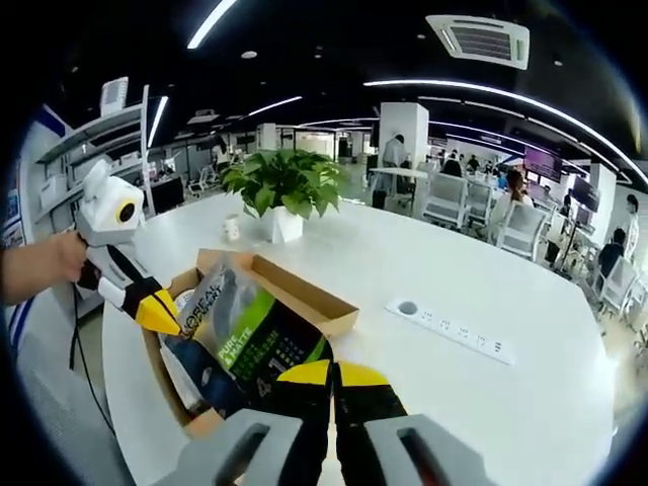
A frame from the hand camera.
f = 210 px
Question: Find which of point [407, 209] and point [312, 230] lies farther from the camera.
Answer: point [407, 209]

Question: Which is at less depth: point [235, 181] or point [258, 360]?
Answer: point [258, 360]

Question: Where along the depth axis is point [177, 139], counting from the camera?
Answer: around 4.35 metres

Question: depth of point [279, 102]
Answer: around 4.34 metres

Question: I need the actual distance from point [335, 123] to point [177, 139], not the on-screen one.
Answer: around 4.88 metres

